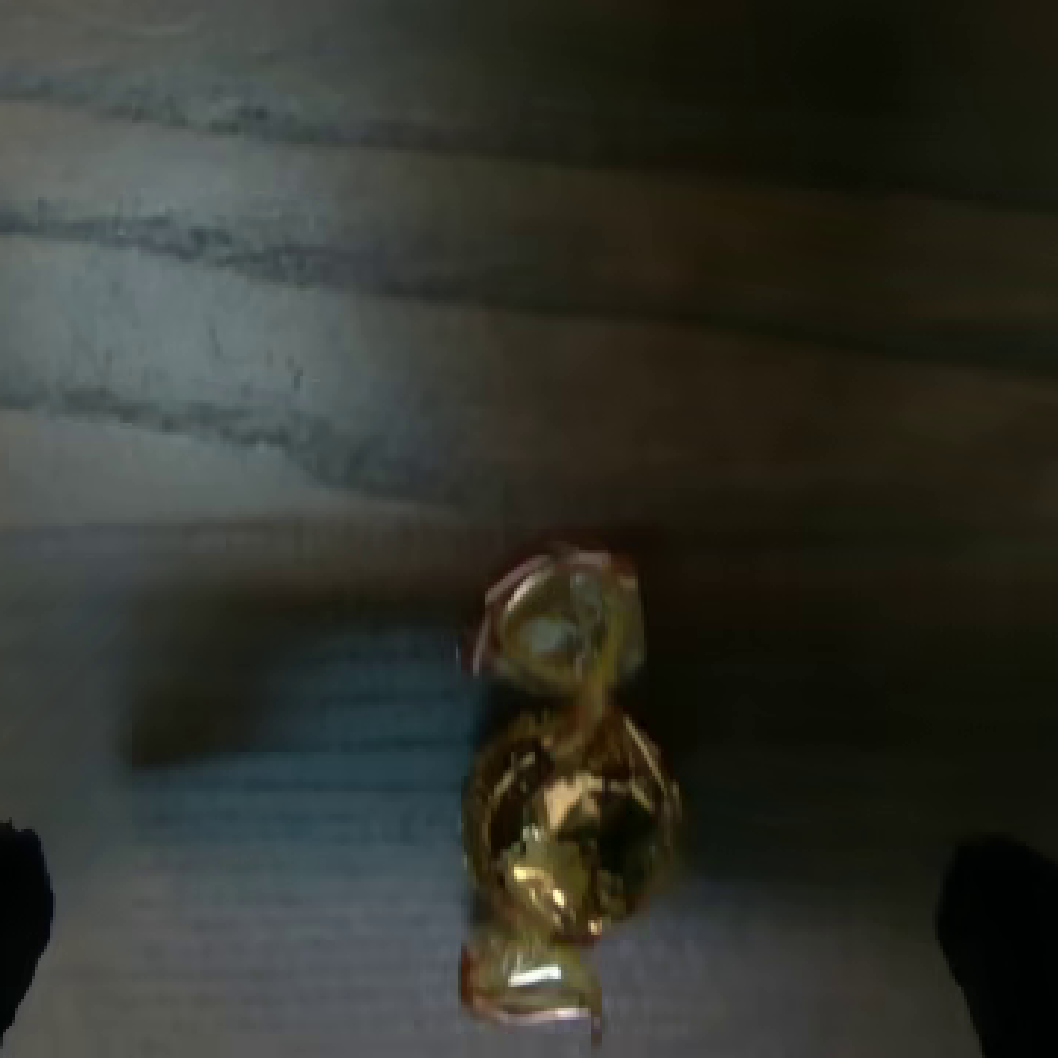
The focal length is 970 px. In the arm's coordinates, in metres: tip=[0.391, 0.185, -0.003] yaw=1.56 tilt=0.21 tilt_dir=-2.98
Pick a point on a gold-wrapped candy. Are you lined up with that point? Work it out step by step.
Gold-wrapped candy: at (568, 794)
Where the gripper would land: (506, 833)
Offset right in the image ≈ 0.007 m
Offset up in the image ≈ 0.006 m
Image right, in the arm's axes = (cos(yaw), sin(yaw)) = (cos(1.56), sin(1.56)) = (0.011, 1.000)
Image up, in the arm's axes = (-sin(yaw), cos(yaw)) = (-1.000, 0.011)
Move = offset right · image right + offset up · image up = 0.007 · (0.011, 1.000) + 0.006 · (-1.000, 0.011) = (-0.006, 0.007) m
New position = tip + move = (0.391, 0.185) + (-0.006, 0.007) = (0.385, 0.192) m
Length of the move = √((-0.006)² + 0.007²) = 0.009 m
Lined up (within 0.02 m)? 0.009 < 0.02, so yes
